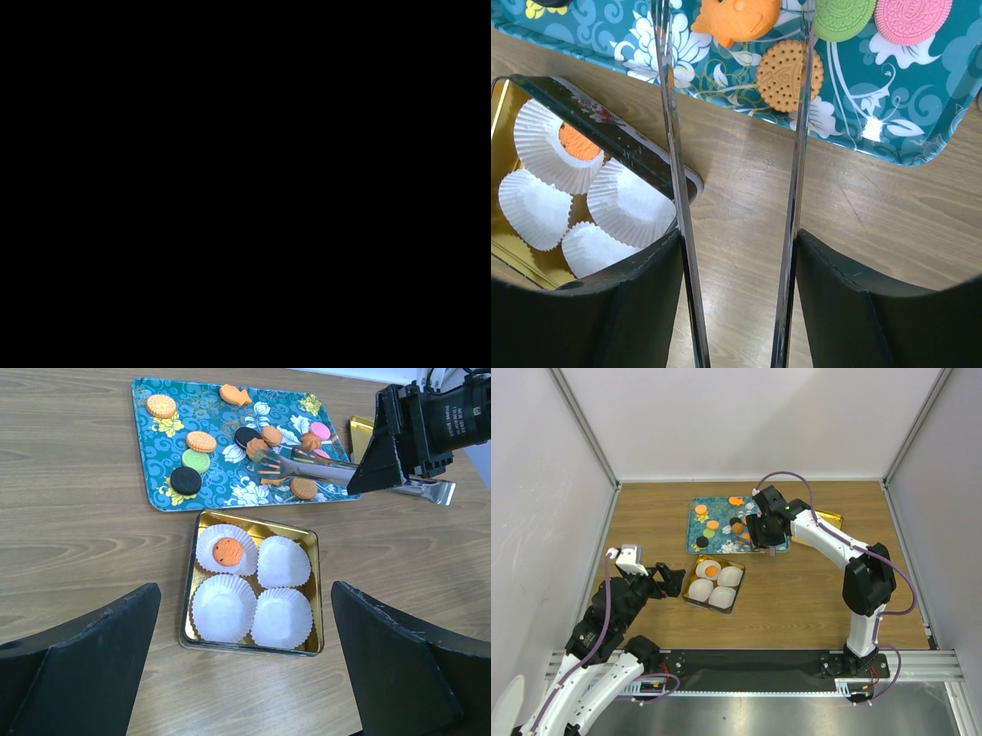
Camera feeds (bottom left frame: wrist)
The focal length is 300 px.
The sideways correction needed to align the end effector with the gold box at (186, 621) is 0.070 metres to the left.
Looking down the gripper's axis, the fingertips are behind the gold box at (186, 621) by 0.082 metres.
